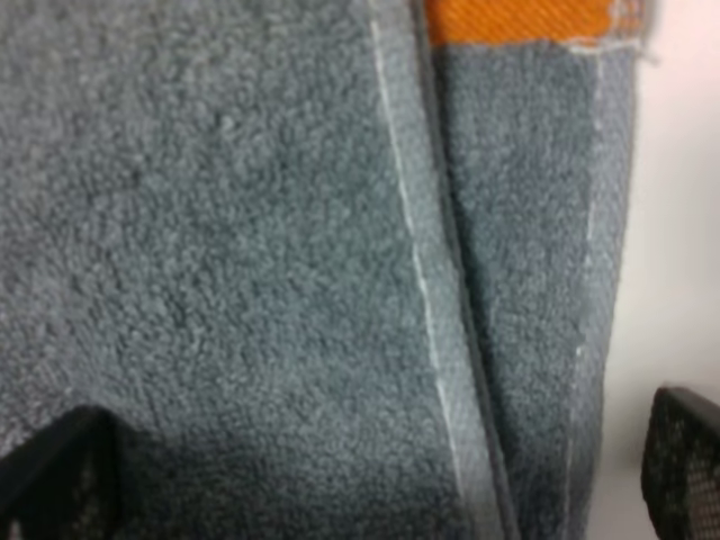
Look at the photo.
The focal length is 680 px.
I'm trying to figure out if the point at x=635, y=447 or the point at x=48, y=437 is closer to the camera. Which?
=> That would be the point at x=48, y=437.
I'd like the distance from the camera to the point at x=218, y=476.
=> Around 12.0cm.
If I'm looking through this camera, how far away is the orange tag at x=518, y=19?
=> Around 10.5cm.
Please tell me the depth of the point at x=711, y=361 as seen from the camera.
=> Roughly 11.6cm from the viewpoint.
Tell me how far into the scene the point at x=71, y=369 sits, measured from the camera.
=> It's roughly 11.6cm from the lens.
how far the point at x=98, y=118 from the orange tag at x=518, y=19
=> That's roughly 6.6cm.
